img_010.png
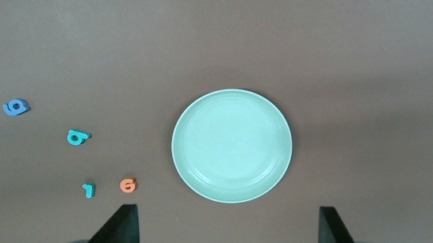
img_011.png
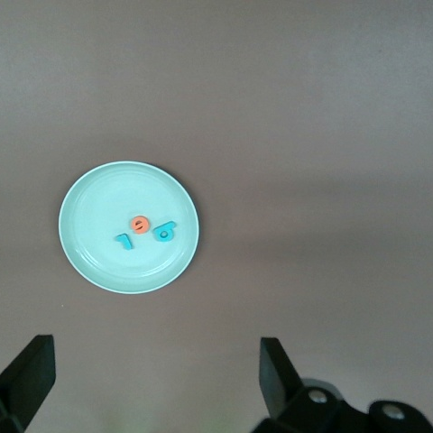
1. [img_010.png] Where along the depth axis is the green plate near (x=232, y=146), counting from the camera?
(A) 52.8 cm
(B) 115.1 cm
(A) 52.8 cm
